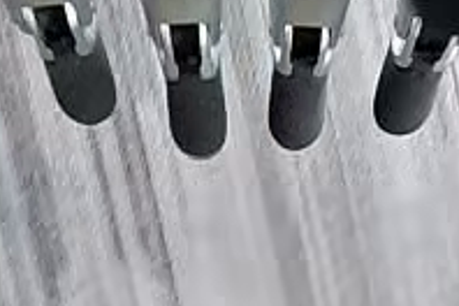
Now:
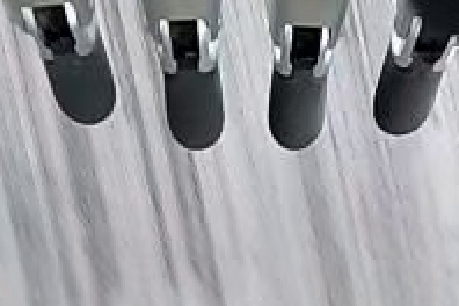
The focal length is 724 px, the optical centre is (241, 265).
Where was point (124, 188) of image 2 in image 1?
[70, 156]
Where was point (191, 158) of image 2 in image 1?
[142, 125]
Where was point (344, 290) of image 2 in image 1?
[302, 263]
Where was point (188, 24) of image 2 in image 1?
on the gripper
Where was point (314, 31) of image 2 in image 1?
on the gripper
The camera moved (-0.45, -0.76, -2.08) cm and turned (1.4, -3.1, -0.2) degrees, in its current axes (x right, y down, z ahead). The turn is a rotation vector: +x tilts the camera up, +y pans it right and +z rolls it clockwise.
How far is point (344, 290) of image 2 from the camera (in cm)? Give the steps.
Match in image 1: (302, 263)
Lens distortion: small
With the camera's turn undone = (302, 263) rotated by (-1.4, 3.1, 0.2) degrees = (342, 281)
Shift in y = 281 - 290 = -9 px, too small to triangulate
Depth ≈ 57.7 cm
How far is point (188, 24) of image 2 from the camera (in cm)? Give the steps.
Match in image 1: it moves with the camera, so can't triangulate
Depth ≈ 15.1 cm
